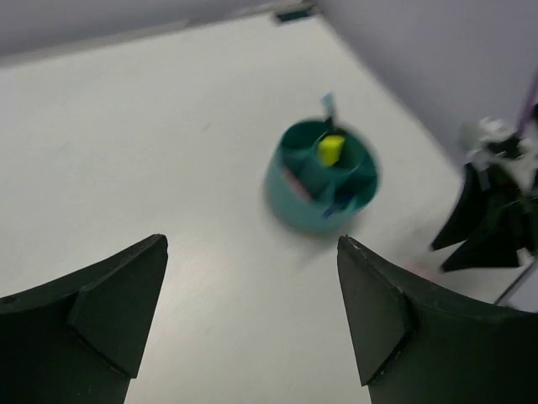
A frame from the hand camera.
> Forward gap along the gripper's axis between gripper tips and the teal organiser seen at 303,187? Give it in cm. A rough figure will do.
23 centimetres
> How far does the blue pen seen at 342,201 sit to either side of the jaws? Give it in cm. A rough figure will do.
right 12 centimetres
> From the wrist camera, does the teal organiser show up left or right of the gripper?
right
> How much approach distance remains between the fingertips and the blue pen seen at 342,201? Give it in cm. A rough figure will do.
22 centimetres
